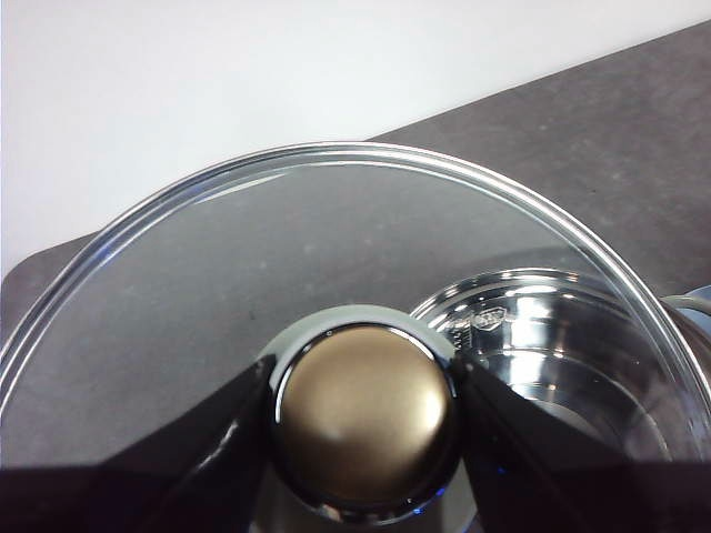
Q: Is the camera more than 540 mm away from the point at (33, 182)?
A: yes
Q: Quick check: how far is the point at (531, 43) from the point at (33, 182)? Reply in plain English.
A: I'd say 774 mm.
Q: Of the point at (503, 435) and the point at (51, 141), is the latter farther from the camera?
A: yes
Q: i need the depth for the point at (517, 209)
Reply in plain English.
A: Approximately 190 mm.
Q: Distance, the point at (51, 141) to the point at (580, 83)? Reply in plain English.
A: The distance is about 800 mm.
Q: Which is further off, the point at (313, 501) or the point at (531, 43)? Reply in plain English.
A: The point at (531, 43), I'd say.
